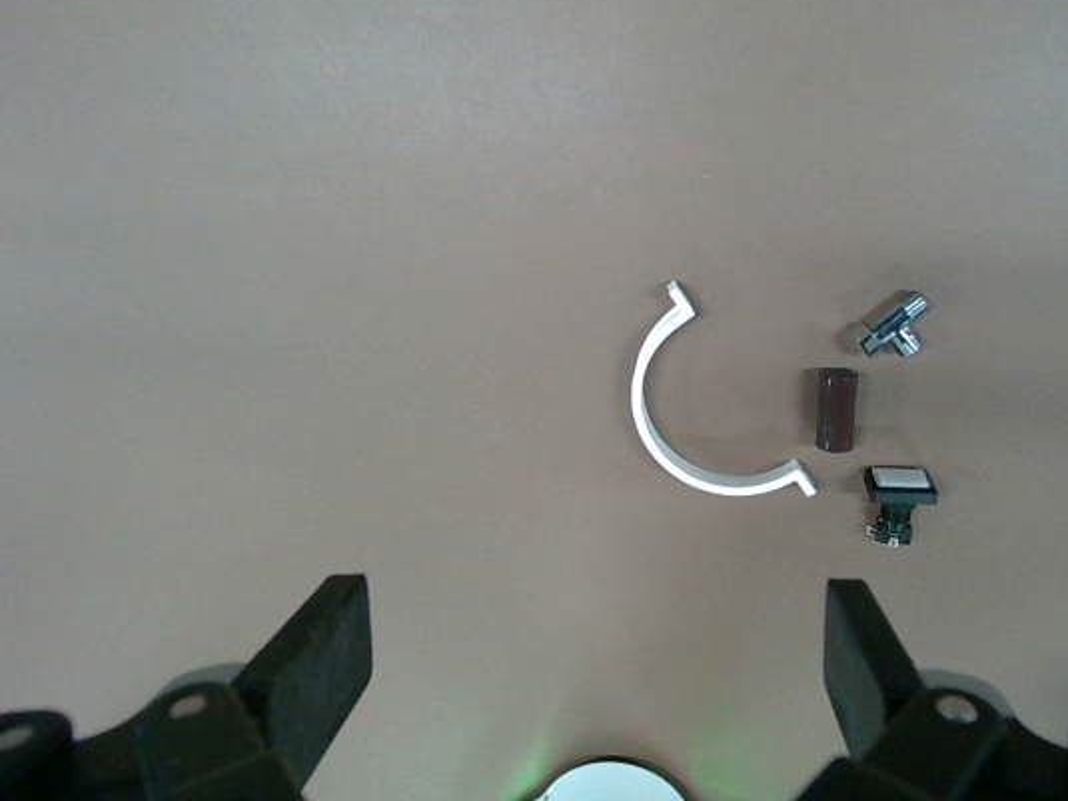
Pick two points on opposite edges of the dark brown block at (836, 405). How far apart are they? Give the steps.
Real span ≈ 6.5 cm
Opposite edges: (835, 452), (838, 368)
Apparent span = √((838 - 835)² + (452 - 368)²) = 84 px
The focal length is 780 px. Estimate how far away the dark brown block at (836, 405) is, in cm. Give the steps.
Depth = focal length × real span / apparent span = 780 × 6.5 / 84 = 60.4 cm
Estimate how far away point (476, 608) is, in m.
0.674
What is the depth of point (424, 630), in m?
0.682
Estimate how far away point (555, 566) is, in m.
0.660
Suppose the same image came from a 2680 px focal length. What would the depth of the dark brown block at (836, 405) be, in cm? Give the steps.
Depth = focal length × real span / apparent span = 2680 × 6.5 / 84 = 207.4 cm
